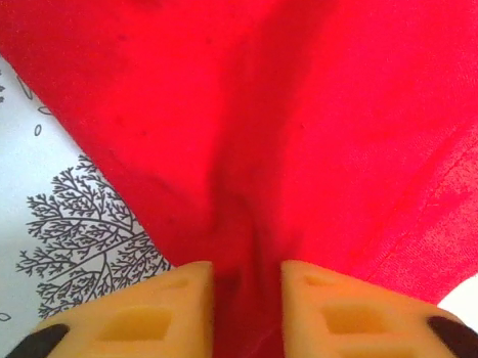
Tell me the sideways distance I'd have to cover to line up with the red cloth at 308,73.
For the fingers to line up with the red cloth at 308,73, the hand should shift 0.6 inches right.
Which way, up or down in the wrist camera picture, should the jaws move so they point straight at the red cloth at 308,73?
In the wrist camera frame, the gripper points at the red cloth at 308,73 by going up.
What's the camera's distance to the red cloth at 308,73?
Seen from the camera, the red cloth at 308,73 lies at a depth of 4.2 inches.
